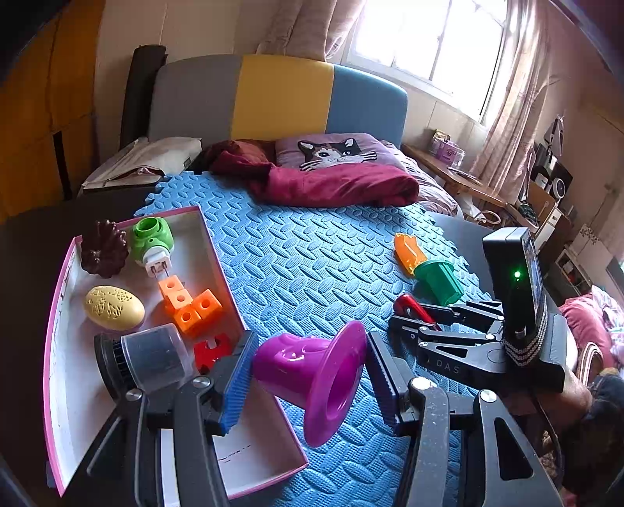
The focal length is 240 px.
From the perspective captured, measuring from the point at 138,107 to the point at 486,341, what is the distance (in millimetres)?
1276

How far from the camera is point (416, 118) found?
1118 millimetres

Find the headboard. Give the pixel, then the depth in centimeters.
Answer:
[281,98], 74.8 centimeters

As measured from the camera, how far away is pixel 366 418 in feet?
0.54

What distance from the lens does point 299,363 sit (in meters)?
0.09

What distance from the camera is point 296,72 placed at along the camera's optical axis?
2.295ft

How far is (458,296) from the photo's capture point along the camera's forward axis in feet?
0.84

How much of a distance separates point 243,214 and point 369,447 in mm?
321

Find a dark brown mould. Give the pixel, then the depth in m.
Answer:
[104,249], 0.176 m

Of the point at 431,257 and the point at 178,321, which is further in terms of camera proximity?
the point at 431,257

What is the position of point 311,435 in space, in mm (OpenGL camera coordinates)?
(1, -65, -80)

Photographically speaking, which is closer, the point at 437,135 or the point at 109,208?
the point at 109,208

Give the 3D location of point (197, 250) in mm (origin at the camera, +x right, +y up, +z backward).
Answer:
(-130, 26, -257)

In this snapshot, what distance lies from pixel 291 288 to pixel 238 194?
0.704 feet

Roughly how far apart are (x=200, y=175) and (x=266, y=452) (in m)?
0.46

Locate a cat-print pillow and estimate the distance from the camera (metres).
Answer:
(332, 150), 0.732 metres

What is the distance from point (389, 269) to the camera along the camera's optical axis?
0.31 metres

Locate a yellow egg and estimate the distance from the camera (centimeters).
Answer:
(114, 307), 15.1 centimeters

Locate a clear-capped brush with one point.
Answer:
(144, 361)

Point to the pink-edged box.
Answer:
[59, 312]

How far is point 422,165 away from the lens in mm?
1042

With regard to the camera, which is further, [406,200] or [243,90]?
[243,90]

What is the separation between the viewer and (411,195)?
0.42 metres
